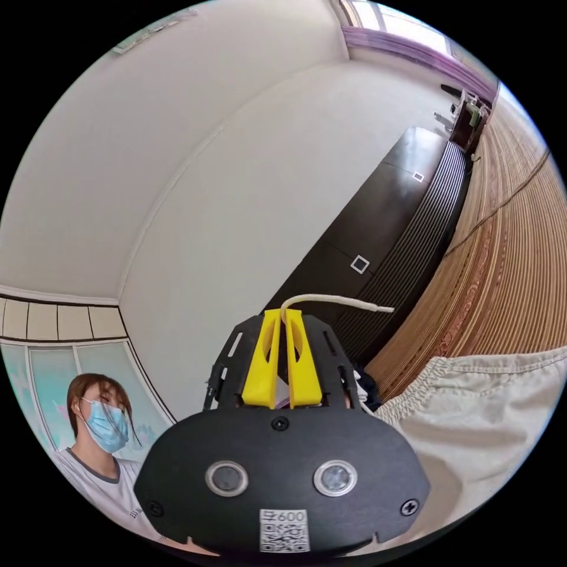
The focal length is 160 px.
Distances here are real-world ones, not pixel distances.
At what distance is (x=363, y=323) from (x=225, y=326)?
848mm

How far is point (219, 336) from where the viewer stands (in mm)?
1075

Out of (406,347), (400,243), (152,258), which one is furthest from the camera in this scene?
(152,258)

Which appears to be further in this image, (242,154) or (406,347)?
(242,154)

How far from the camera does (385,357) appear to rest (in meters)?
0.591

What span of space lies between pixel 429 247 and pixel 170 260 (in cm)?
197.0

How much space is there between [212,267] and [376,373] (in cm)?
119.7

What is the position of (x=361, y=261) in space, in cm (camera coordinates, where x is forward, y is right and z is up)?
(81.0, 41.5, 15.3)

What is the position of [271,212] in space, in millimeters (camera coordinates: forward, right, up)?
(1039, -74, 522)

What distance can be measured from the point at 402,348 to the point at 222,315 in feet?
3.423

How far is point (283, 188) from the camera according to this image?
1024mm

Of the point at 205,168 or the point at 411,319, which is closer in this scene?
the point at 411,319

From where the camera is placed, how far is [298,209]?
982mm

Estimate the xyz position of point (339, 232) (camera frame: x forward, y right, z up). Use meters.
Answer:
(0.881, 0.324, 0.330)

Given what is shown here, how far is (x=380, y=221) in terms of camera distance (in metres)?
0.784

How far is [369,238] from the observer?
80.3 cm

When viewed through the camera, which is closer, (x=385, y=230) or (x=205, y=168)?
(x=385, y=230)

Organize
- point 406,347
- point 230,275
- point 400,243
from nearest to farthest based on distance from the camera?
point 406,347 < point 400,243 < point 230,275

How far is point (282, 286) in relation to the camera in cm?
98.7

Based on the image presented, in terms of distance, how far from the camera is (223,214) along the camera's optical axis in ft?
3.840

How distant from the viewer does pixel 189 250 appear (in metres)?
1.264

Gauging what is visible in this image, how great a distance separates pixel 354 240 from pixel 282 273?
455 mm

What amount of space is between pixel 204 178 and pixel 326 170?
3.814 ft
